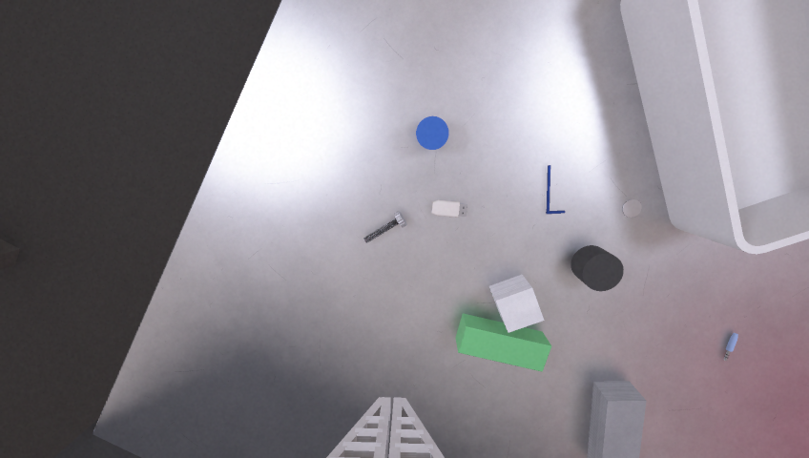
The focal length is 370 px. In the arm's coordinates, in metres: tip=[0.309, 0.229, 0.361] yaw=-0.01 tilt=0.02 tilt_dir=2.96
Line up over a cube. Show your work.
Cube: at (516, 302)
Going straight down, the gripper lands at: (412, 212)
Offset right in the picture ~ 0.118 m
Offset up in the picture ~ -0.091 m
Picture right, in the arm's axes = (cos(yaw), sin(yaw)) = (cos(-0.01), sin(-0.01)) = (1.000, -0.010)
Picture up, in the arm's axes = (-sin(yaw), cos(yaw)) = (0.010, 1.000)
Move = offset right * picture right + offset up * picture up = 0.118 * (1.000, -0.010) + (-0.091) * (0.010, 1.000) = (0.117, -0.092) m
New position = tip + move = (0.309, 0.229) + (0.117, -0.092) = (0.426, 0.137) m
Distance to move = sqrt(0.117**2 + (-0.092)**2) = 0.149 m
Already lined up (within 0.02 m)? 0.149 >= 0.02, so no
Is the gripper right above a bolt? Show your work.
Bolt: at (387, 227)
Going straight down, the gripper lands at: (412, 212)
Offset right in the picture ~ -0.027 m
Offset up in the picture ~ -0.016 m
Picture right, in the arm's axes = (cos(yaw), sin(yaw)) = (cos(-0.01), sin(-0.01)) = (1.000, -0.010)
Picture up, in the arm's axes = (-sin(yaw), cos(yaw)) = (0.010, 1.000)
Move = offset right * picture right + offset up * picture up = -0.027 * (1.000, -0.010) + (-0.016) * (0.010, 1.000) = (-0.027, -0.016) m
New position = tip + move = (0.309, 0.229) + (-0.027, -0.016) = (0.282, 0.213) m
Distance to move = sqrt((-0.027)**2 + (-0.016)**2) = 0.031 m
Lined up (within 0.02 m)? 0.031 >= 0.02, so no
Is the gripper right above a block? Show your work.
Block: at (502, 343)
Going straight down, the gripper lands at: (412, 212)
Offset right in the picture ~ 0.107 m
Offset up in the picture ~ -0.143 m
Picture right, in the arm's axes = (cos(yaw), sin(yaw)) = (cos(-0.01), sin(-0.01)) = (1.000, -0.010)
Picture up, in the arm's axes = (-sin(yaw), cos(yaw)) = (0.010, 1.000)
Move = offset right * picture right + offset up * picture up = 0.107 * (1.000, -0.010) + (-0.143) * (0.010, 1.000) = (0.106, -0.144) m
New position = tip + move = (0.309, 0.229) + (0.106, -0.144) = (0.415, 0.085) m
Distance to move = sqrt(0.106**2 + (-0.144)**2) = 0.179 m
Lined up (within 0.02 m)? 0.179 >= 0.02, so no
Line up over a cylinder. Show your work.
Cylinder: at (432, 133)
Going straight down, the gripper lands at: (412, 212)
Offset right in the picture ~ 0.020 m
Offset up in the picture ~ 0.088 m
Picture right, in the arm's axes = (cos(yaw), sin(yaw)) = (cos(-0.01), sin(-0.01)) = (1.000, -0.010)
Picture up, in the arm's axes = (-sin(yaw), cos(yaw)) = (0.010, 1.000)
Move = offset right * picture right + offset up * picture up = 0.020 * (1.000, -0.010) + 0.088 * (0.010, 1.000) = (0.021, 0.088) m
New position = tip + move = (0.309, 0.229) + (0.021, 0.088) = (0.330, 0.317) m
Distance to move = sqrt(0.021**2 + 0.088**2) = 0.090 m
Already lined up (within 0.02 m)? 0.090 >= 0.02, so no
